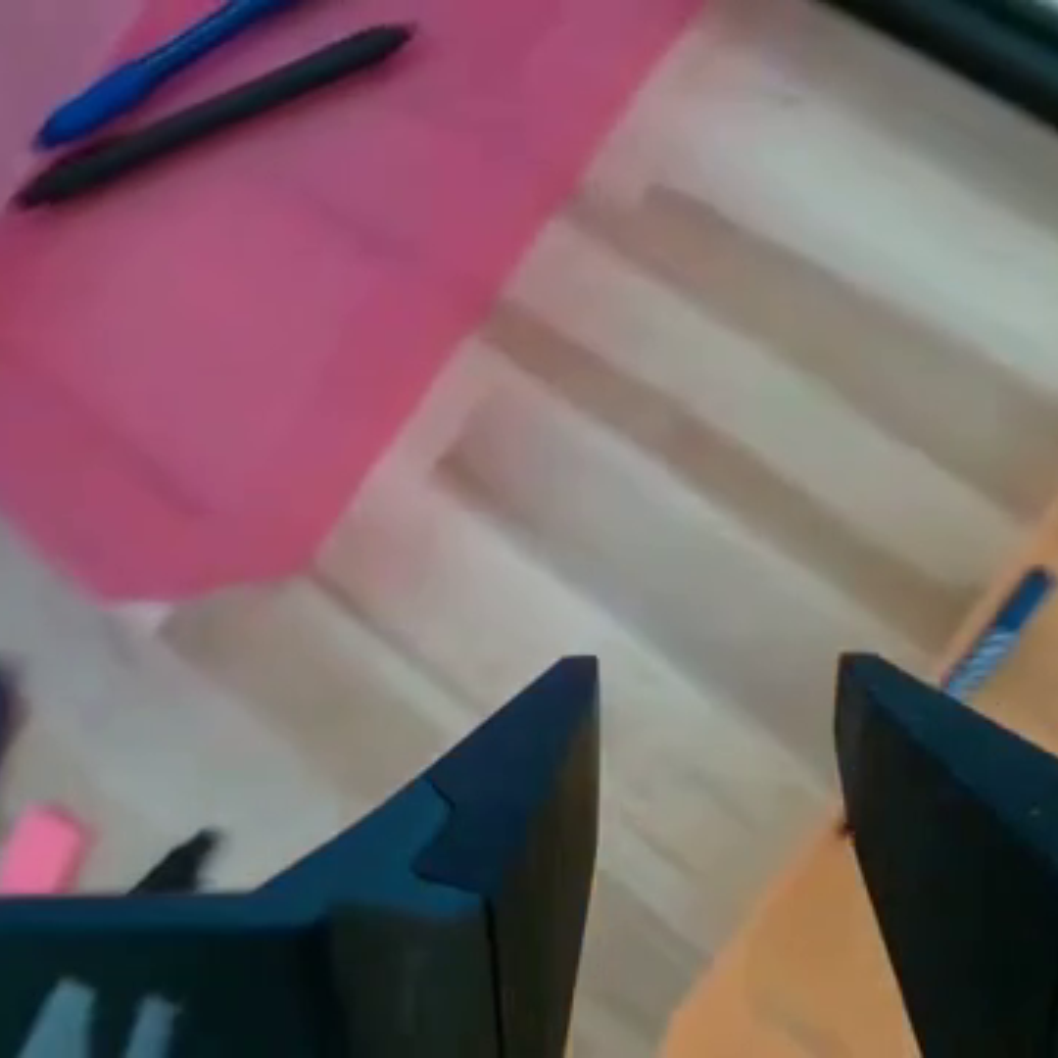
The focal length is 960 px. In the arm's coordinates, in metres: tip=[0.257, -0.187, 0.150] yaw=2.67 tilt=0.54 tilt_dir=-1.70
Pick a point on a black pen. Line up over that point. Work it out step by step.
Black pen: at (101, 163)
Going straight down, the gripper lands at: (788, 684)
Offset right in the image ~ -0.217 m
Offset up in the image ~ 0.166 m
Image right, in the arm's axes = (cos(yaw), sin(yaw)) = (cos(2.67), sin(2.67)) = (-0.891, 0.454)
Image up, in the arm's axes = (-sin(yaw), cos(yaw)) = (-0.454, -0.891)
Move = offset right * image right + offset up * image up = -0.217 * (-0.891, 0.454) + 0.166 * (-0.454, -0.891) = (0.118, -0.246) m
Target = tip + move = (0.257, -0.187) + (0.118, -0.246) = (0.375, -0.433) m
Length of the move = sqrt(0.118**2 + (-0.246)**2) = 0.273 m
Already lined up (within 0.02 m)? 0.273 >= 0.02, so no
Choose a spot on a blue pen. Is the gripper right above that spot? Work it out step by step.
Blue pen: at (107, 101)
Going straight down, the gripper lands at: (788, 684)
Offset right in the image ~ -0.216 m
Offset up in the image ~ 0.187 m
Image right, in the arm's axes = (cos(yaw), sin(yaw)) = (cos(2.67), sin(2.67)) = (-0.891, 0.454)
Image up, in the arm's axes = (-sin(yaw), cos(yaw)) = (-0.454, -0.891)
Move = offset right * image right + offset up * image up = -0.216 * (-0.891, 0.454) + 0.187 * (-0.454, -0.891) = (0.108, -0.265) m
Target = tip + move = (0.257, -0.187) + (0.108, -0.265) = (0.365, -0.452) m
Length of the move = sqrt(0.108**2 + (-0.265)**2) = 0.286 m
Lined up (within 0.02 m)? 0.286 >= 0.02, so no
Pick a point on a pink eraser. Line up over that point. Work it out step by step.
Pink eraser: at (42, 856)
Going straight down, the gripper lands at: (788, 684)
Offset right in the image ~ -0.228 m
Offset up in the image ~ -0.055 m
Image right, in the arm's axes = (cos(yaw), sin(yaw)) = (cos(2.67), sin(2.67)) = (-0.891, 0.454)
Image up, in the arm's axes = (-sin(yaw), cos(yaw)) = (-0.454, -0.891)
Move = offset right * image right + offset up * image up = -0.228 * (-0.891, 0.454) + (-0.055) * (-0.454, -0.891) = (0.228, -0.055) m
Target = tip + move = (0.257, -0.187) + (0.228, -0.055) = (0.485, -0.242) m
Length of the move = sqrt(0.228**2 + (-0.055)**2) = 0.235 m
Already lined up (within 0.02 m)? 0.235 >= 0.02, so no
